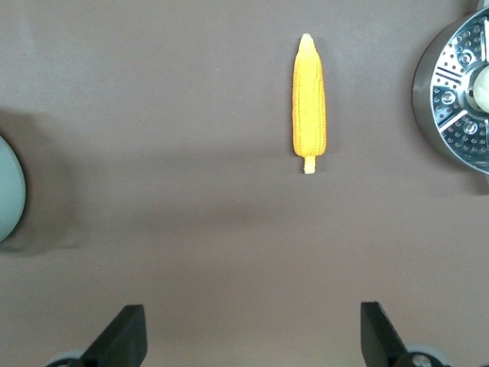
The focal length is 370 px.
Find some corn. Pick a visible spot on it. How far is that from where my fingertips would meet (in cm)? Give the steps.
Where the fingertips would meet: at (254, 308), depth ≈ 16.4 cm
Corn: at (308, 86), depth ≈ 53.3 cm
Forward = object depth − fingertip depth = 53.3 − 16.4 = 36.9 cm
Right of the fingertips ≈ 5.5 cm
Down from the fingertips ≈ -18.9 cm
Total distance = √(forward² + right² + down²) = √(36.9² + 5.5² + (-18.9)²) = 41.8 cm
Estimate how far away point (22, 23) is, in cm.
56.9
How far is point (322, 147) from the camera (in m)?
0.556
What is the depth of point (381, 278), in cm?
63.9
